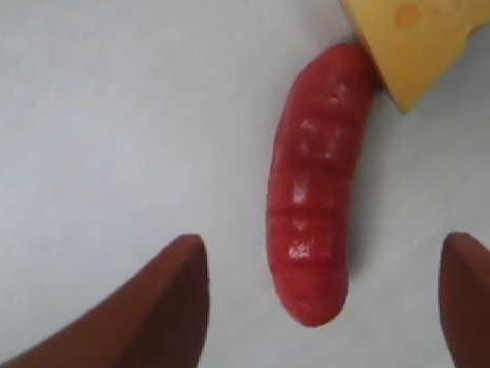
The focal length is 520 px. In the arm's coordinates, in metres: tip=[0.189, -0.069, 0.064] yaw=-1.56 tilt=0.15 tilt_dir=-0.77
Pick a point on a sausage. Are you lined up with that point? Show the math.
Sausage: at (315, 191)
Where the gripper would land: (308, 205)
Gap right in the image ≈ 0.002 m
Gap up in the image ≈ 0.004 m
Image right, in the arm's axes = (cos(yaw), sin(yaw)) = (cos(-1.56), sin(-1.56)) = (0.011, -1.000)
Image up, in the arm's axes = (-sin(yaw), cos(yaw)) = (1.000, 0.011)
Move = gap right × image right + gap up × image up = 0.002 × (0.011, -1.000) + 0.004 × (1.000, 0.011) = (0.004, -0.002) m
New position = tip + move = (0.189, -0.069) + (0.004, -0.002) = (0.193, -0.071) m
Distance to move = √(0.004² + (-0.002)²) = 0.004 m
Lined up (within 0.02 m)? 0.004 < 0.02, so yes
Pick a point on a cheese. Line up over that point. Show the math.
Cheese: at (436, 0)
Where the gripper would land: (308, 205)
Gap right in the image ≈ 0.037 m
Gap up in the image ≈ 0.061 m
Image right, in the arm's axes = (cos(yaw), sin(yaw)) = (cos(-1.56), sin(-1.56)) = (0.011, -1.000)
Image up, in the arm's axes = (-sin(yaw), cos(yaw)) = (1.000, 0.011)
Move = gap right × image right + gap up × image up = 0.037 × (0.011, -1.000) + 0.061 × (1.000, 0.011) = (0.061, -0.036) m
New position = tip + move = (0.189, -0.069) + (0.061, -0.036) = (0.250, -0.105) m
Distance to move = √(0.061² + (-0.036)²) = 0.071 m
Lined up before moving (within 0.02 m)? 0.071 ≥ 0.02, so no
